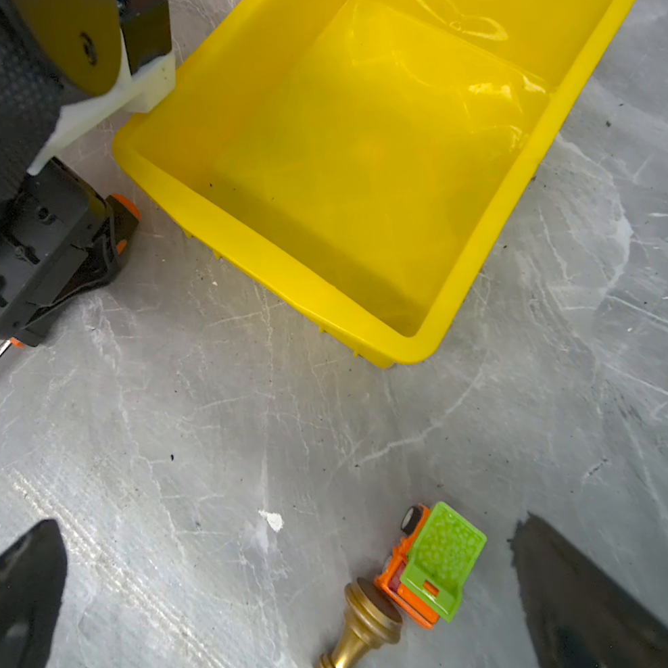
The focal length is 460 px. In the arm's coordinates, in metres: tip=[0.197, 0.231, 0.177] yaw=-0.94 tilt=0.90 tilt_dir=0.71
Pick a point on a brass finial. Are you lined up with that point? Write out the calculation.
Brass finial: at (357, 634)
Going straight down, the gripper lands at: (328, 528)
Gap right in the image ≈ 0.013 m
Gap up in the image ≈ -0.043 m
Image right, in the arm's axes = (cos(yaw), sin(yaw)) = (cos(-0.94), sin(-0.94)) = (0.590, -0.808)
Image up, in the arm's axes = (-sin(yaw), cos(yaw)) = (0.808, 0.590)
Move = gap right × image right + gap up × image up = 0.013 × (0.590, -0.808) + (-0.043) × (0.808, 0.590) = (-0.027, -0.036) m
Target = tip + move = (0.197, 0.231) + (-0.027, -0.036) = (0.170, 0.195) m
Length of the move = √((-0.027)² + (-0.036)²) = 0.045 m
Lined up (within 0.02 m)? 0.045 ≥ 0.02, so no
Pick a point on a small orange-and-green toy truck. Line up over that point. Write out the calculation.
Small orange-and-green toy truck: at (432, 563)
Going straight down, the gripper lands at: (328, 528)
Gap right in the image ≈ 0.049 m
Gap up in the image ≈ -0.014 m
Image right, in the arm's axes = (cos(yaw), sin(yaw)) = (cos(-0.94), sin(-0.94)) = (0.590, -0.808)
Image up, in the arm's axes = (-sin(yaw), cos(yaw)) = (0.808, 0.590)
Move = gap right × image right + gap up × image up = 0.049 × (0.590, -0.808) + (-0.014) × (0.808, 0.590) = (0.018, -0.048) m
Target = tip + move = (0.197, 0.231) + (0.018, -0.048) = (0.215, 0.183) m
Length of the move = √(0.018² + (-0.048)²) = 0.051 m
Lined up to begin with (within 0.02 m)? 0.051 ≥ 0.02, so no
